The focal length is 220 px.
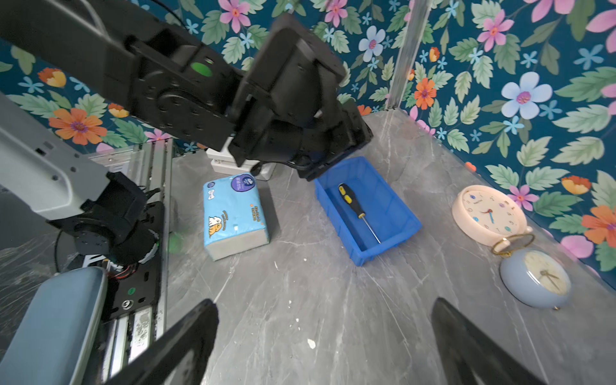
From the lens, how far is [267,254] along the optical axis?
0.39m

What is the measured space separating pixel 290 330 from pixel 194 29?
595mm

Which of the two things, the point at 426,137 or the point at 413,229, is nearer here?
the point at 413,229

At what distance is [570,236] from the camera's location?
428 millimetres

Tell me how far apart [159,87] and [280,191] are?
348 millimetres

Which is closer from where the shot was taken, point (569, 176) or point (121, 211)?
point (121, 211)

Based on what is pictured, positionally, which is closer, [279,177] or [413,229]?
[413,229]

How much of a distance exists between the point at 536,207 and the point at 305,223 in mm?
504

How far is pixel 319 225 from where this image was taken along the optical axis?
437 millimetres

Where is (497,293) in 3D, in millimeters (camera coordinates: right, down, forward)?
(300, 172, 369)

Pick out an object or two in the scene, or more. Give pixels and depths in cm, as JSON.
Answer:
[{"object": "screwdriver", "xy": [353, 204], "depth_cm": 45.4}, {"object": "light-blue tissue pack", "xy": [233, 213], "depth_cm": 37.5}, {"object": "blue bin", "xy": [405, 220], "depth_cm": 39.3}]

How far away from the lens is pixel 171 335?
0.07m

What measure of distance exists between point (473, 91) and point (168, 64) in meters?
0.64

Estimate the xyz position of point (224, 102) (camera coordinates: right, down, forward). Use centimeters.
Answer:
(-7.9, -6.4, 17.6)

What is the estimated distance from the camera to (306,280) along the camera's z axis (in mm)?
367

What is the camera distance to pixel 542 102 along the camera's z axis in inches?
16.62

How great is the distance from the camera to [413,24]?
2.089 ft

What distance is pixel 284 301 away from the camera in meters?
0.34
